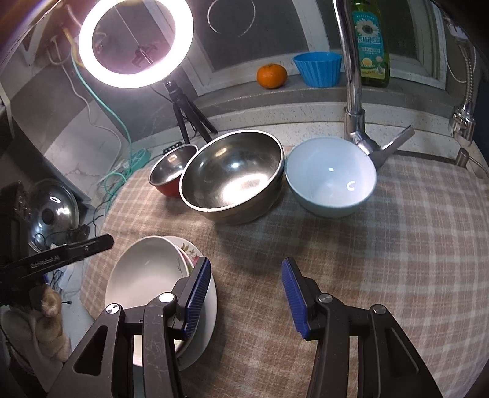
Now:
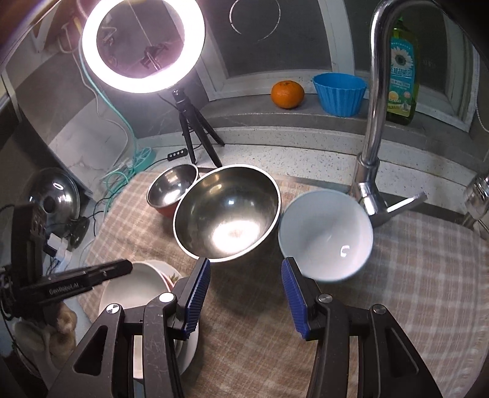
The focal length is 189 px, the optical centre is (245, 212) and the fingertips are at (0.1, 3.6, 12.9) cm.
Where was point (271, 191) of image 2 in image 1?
[271, 150]
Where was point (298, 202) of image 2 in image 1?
[299, 148]
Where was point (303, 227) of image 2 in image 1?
[308, 172]
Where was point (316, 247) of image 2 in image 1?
[323, 189]
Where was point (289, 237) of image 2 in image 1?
[296, 181]
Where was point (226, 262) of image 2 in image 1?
[238, 208]
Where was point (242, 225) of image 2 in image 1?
[248, 179]
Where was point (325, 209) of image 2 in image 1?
[326, 154]
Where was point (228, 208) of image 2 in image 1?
[232, 170]
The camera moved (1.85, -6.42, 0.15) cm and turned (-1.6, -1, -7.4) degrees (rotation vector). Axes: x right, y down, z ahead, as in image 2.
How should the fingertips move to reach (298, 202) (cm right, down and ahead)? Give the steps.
In image 1: (299, 148)
Lens distortion: small
Without the rotation = (299, 148) rotated by (1.6, 1, 7.4) degrees = (311, 150)
Disparity in y = 150 - 202 = -52 px
Pixels from centre = 150 - 212 = -62 px
Depth = (focal length × move down - pixels from centre × move ahead) / disparity = (189 × (-6.42) - (-62) × 0.15) / (-52) = (-1213.38 - (-9.3)) / (-52) = -1204.08 / (-52) = 23.2 cm
Right of the camera = (x - centre x) × depth / focal length = (298 - 245) × 23.2 / 189 = 6.5 cm
Down from the camera = (y - centre y) × depth / focal length = (202 - 212) × 23.2 / 189 = -1.2 cm
From the fingertips = (right, down, depth) - fingertips = (6.5, -1.2, 23.2) - (0.1, 3.6, 12.9) = (6.4, -4.8, 10.3) cm
Is that point where the fingertips would close? no
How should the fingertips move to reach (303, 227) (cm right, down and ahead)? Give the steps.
In image 1: (308, 172)
Lens distortion: small
Without the rotation = (308, 172) rotated by (1.6, 1, 7.4) degrees = (317, 175)
Disparity in y = 175 - 227 = -52 px
Pixels from centre = 175 - 212 = -37 px
Depth = (focal length × move down - pixels from centre × move ahead) / disparity = (189 × (-6.42) - (-37) × 0.15) / (-52) = (-1213.38 - (-5.55)) / (-52) = -1207.83 / (-52) = 23.2 cm
Right of the camera ≈ 7.3 cm
Down from the camera ≈ 1.9 cm
From the fingertips = (right, down, depth) - fingertips = (7.3, 1.9, 23.2) - (0.1, 3.6, 12.9) = (7.2, -1.7, 10.3) cm
Is that point where the fingertips would close? no
